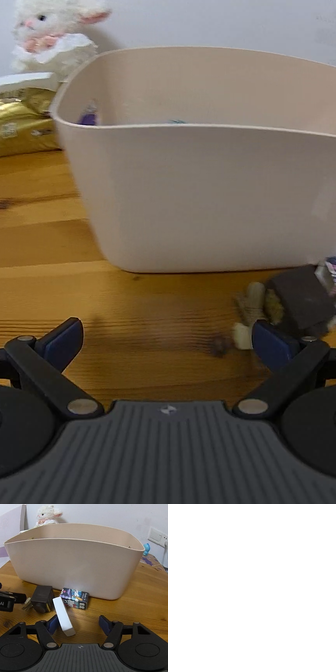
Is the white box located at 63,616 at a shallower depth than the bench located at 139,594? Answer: Yep.
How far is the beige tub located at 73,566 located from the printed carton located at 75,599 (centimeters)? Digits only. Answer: 5.9
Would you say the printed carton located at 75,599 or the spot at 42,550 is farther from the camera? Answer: printed carton located at 75,599
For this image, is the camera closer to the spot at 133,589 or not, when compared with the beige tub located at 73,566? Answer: Nope.
